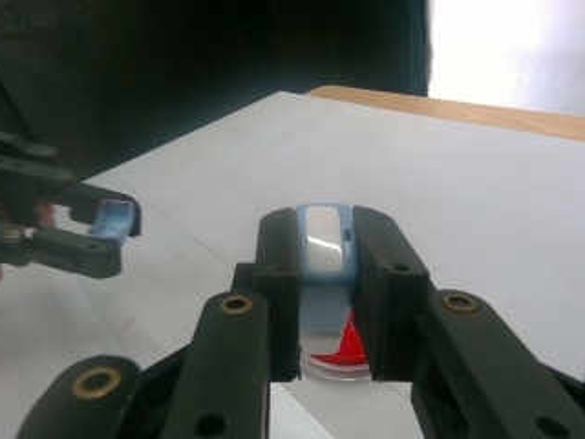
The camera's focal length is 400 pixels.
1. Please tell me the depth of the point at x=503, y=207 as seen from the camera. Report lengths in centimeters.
I'd say 29.9 centimeters.
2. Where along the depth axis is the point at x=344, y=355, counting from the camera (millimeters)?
That's 203 millimeters.
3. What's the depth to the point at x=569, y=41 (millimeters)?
1352 millimeters or so.
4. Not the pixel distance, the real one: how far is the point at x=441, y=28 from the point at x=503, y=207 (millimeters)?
Approximately 1531 millimeters.
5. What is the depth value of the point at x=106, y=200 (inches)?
The depth is 7.9 inches.
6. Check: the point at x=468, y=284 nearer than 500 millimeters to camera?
Yes
